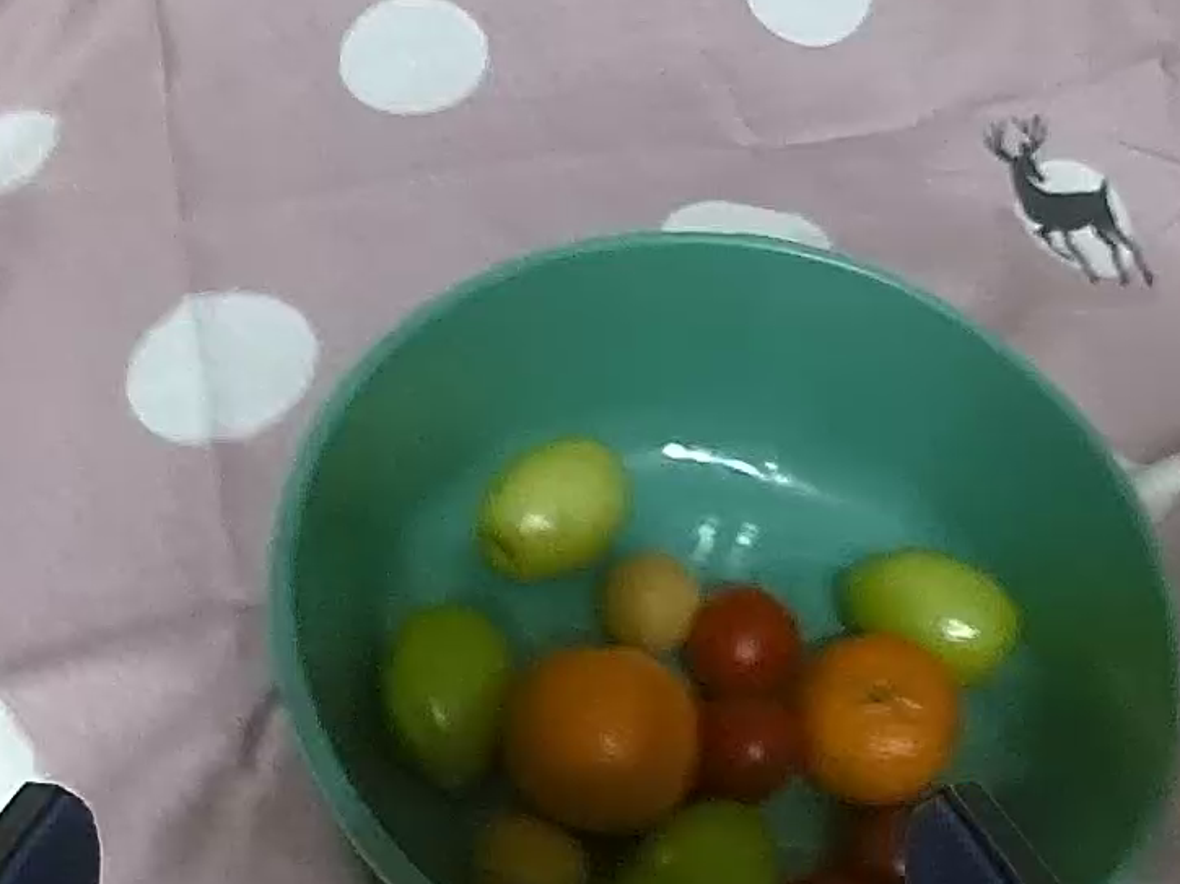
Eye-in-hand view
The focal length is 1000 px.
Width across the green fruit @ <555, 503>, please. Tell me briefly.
Close to 4.3cm.
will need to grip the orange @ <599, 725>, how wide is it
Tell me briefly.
Maybe 4.4cm.
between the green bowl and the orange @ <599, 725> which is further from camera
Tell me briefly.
It would be the green bowl.
